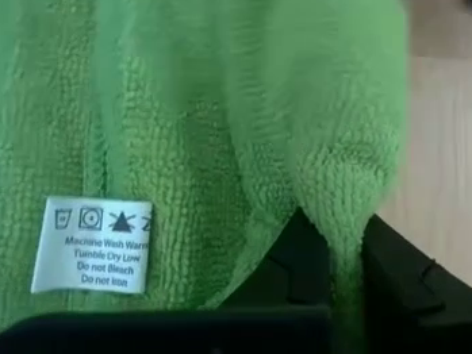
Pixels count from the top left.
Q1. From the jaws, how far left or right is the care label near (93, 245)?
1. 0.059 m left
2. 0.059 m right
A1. 1.

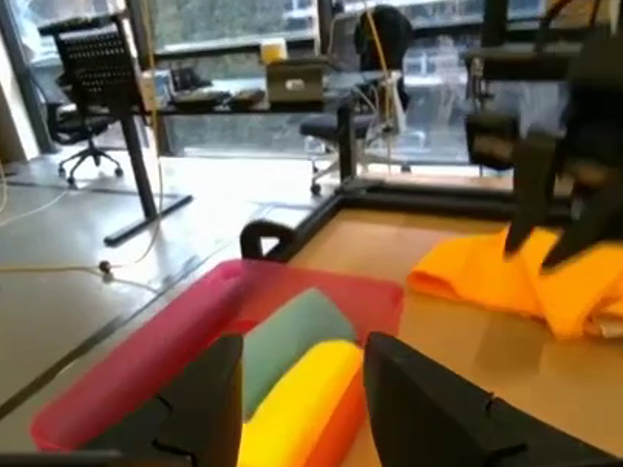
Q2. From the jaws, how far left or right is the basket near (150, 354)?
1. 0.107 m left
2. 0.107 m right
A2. 1.

